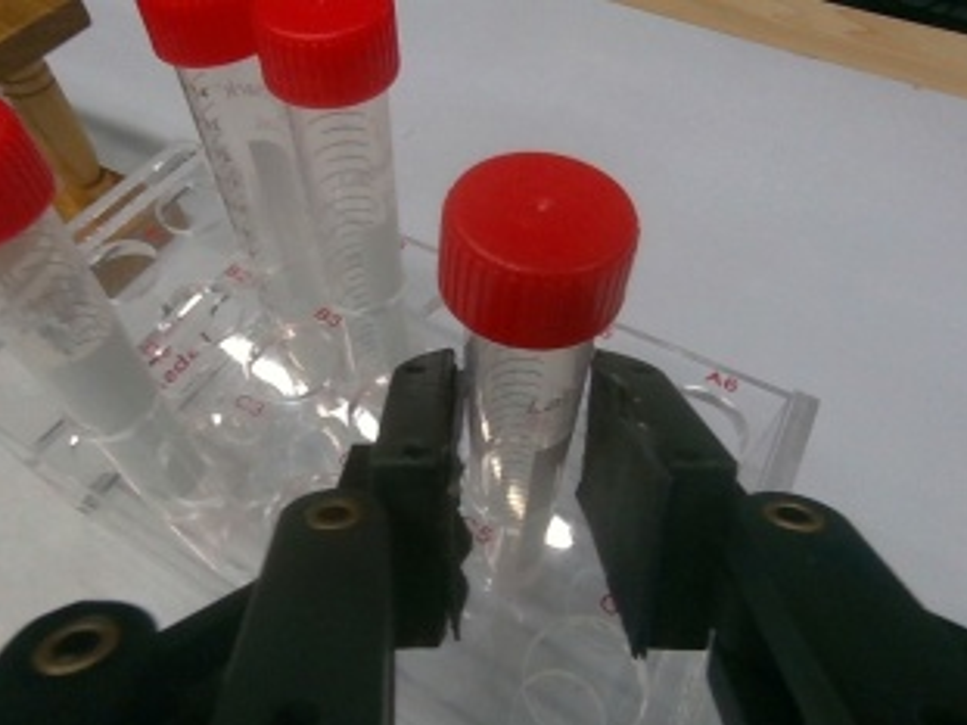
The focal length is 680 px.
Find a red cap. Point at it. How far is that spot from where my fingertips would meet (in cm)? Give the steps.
Where the fingertips would meet: at (509, 412), depth ≈ 11.2 cm
Red cap: at (542, 225), depth ≈ 6.3 cm
Ahead = object depth − fingertip depth = 6.3 − 11.2 = -4.9 cm
Right of the fingertips ≈ -0.1 cm
Down from the fingertips ≈ -2.0 cm
Straight-line distance = √(ahead² + right² + down²) = √((-4.9)² + (-0.1)² + (-2.0)²) = 5.3 cm
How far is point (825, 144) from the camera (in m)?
0.272
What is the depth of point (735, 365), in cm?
21.1
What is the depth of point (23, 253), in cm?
8.8
